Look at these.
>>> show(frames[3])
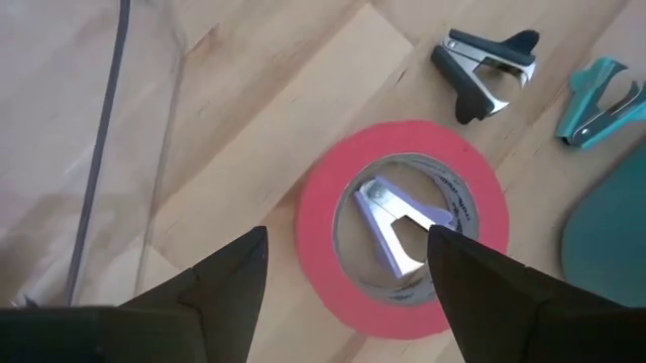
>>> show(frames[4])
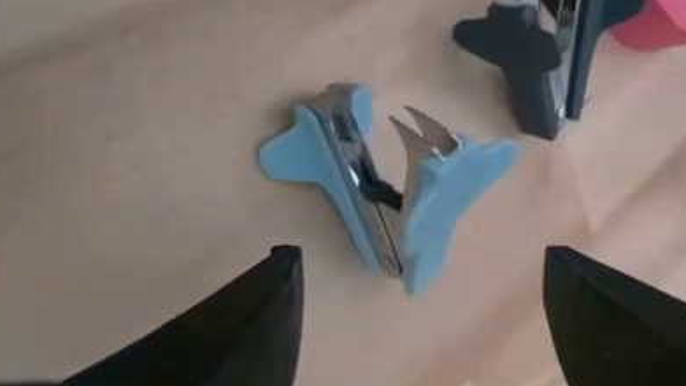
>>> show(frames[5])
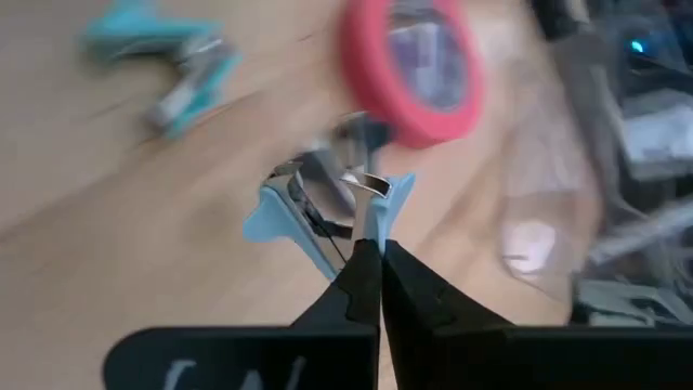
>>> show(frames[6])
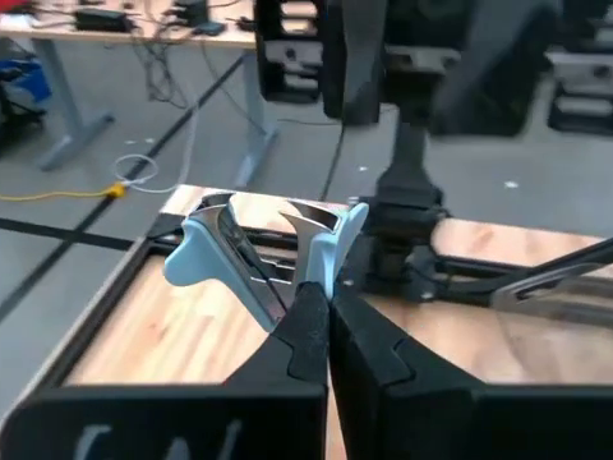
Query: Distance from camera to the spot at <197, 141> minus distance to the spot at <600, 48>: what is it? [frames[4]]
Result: -8.2 cm
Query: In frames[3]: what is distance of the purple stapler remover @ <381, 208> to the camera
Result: 18.3 cm
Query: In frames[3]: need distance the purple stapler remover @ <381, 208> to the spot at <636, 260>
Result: 12.8 cm
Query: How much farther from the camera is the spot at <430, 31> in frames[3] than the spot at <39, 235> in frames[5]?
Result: 8.7 cm
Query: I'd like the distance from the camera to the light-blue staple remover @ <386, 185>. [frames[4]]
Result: 14.4 cm
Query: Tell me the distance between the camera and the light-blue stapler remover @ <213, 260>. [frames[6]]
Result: 12.5 cm
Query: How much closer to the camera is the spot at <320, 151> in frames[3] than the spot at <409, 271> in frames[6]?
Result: 38.6 cm
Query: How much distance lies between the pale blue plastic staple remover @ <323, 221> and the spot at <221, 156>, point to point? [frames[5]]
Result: 6.1 cm
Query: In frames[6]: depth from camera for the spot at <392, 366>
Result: 6.5 cm
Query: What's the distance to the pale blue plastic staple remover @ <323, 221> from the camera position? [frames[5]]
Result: 13.8 cm
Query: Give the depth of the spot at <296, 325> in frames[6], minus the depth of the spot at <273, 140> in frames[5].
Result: -9.8 cm
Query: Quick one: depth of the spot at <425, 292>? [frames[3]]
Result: 17.9 cm
